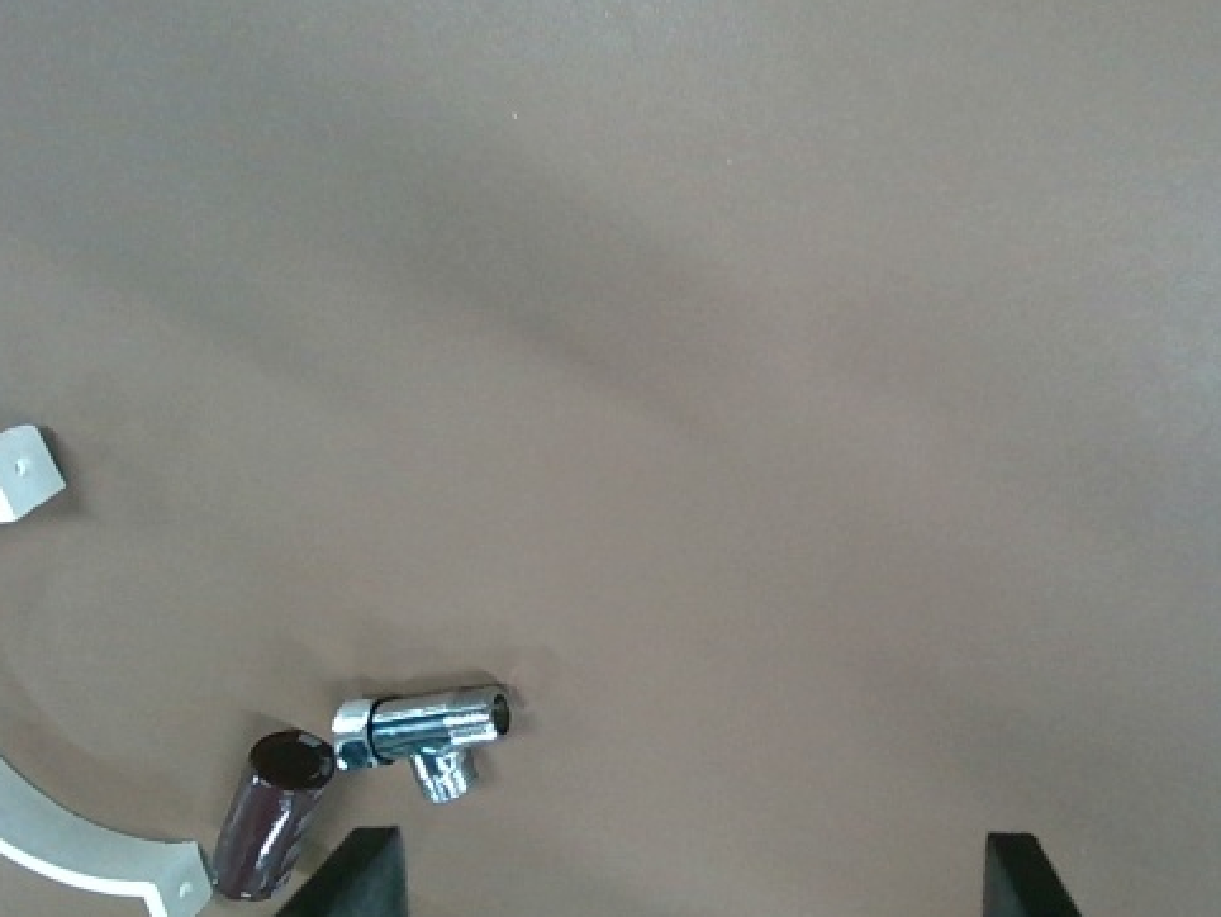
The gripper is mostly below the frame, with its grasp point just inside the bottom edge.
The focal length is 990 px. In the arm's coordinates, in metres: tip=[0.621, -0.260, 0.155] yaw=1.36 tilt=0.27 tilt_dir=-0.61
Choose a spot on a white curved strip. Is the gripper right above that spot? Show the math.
White curved strip: at (13, 784)
Going straight down, the gripper lands at: (774, 543)
Gap right in the image: about -0.307 m
Gap up in the image: about -0.110 m
Image right, in the arm's axes = (cos(yaw), sin(yaw)) = (cos(1.36), sin(1.36)) = (0.209, 0.978)
Image up, in the arm's axes = (-sin(yaw), cos(yaw)) = (-0.978, 0.209)
Move = gap right * image right + gap up * image up = -0.307 * (0.209, 0.978) + (-0.110) * (-0.978, 0.209) = (0.043, -0.323) m
Goal = tip + move = (0.621, -0.260) + (0.043, -0.323) = (0.664, -0.583) m
Distance to move = sqrt(0.043^2 + (-0.323)^2) = 0.326 m
Lined up (within 0.02 m)? 0.326 >= 0.02, so no
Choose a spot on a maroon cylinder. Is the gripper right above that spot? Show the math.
Maroon cylinder: at (269, 814)
Going straight down, the gripper lands at: (774, 543)
Gap right in the image: about -0.180 m
Gap up in the image: about -0.098 m
Image right, in the arm's axes = (cos(yaw), sin(yaw)) = (cos(1.36), sin(1.36)) = (0.209, 0.978)
Image up, in the arm's axes = (-sin(yaw), cos(yaw)) = (-0.978, 0.209)
Move = gap right * image right + gap up * image up = -0.180 * (0.209, 0.978) + (-0.098) * (-0.978, 0.209) = (0.058, -0.197) m
Goal = tip + move = (0.621, -0.260) + (0.058, -0.197) = (0.679, -0.457) m
Distance to move = sqrt(0.058^2 + (-0.197)^2) = 0.205 m
Lined up (within 0.02 m)? 0.205 >= 0.02, so no
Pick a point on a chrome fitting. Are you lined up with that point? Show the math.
Chrome fitting: at (424, 723)
Going straight down, the gripper lands at: (774, 543)
Gap right in the image: about -0.120 m
Gap up in the image: about -0.062 m
Image right, in the arm's axes = (cos(yaw), sin(yaw)) = (cos(1.36), sin(1.36)) = (0.209, 0.978)
Image up, in the arm's axes = (-sin(yaw), cos(yaw)) = (-0.978, 0.209)
Move = gap right * image right + gap up * image up = -0.120 * (0.209, 0.978) + (-0.062) * (-0.978, 0.209) = (0.036, -0.130) m
Goal = tip + move = (0.621, -0.260) + (0.036, -0.130) = (0.657, -0.390) m
Distance to move = sqrt(0.036^2 + (-0.130)^2) = 0.135 m
Lined up (within 0.02 m)? 0.135 >= 0.02, so no
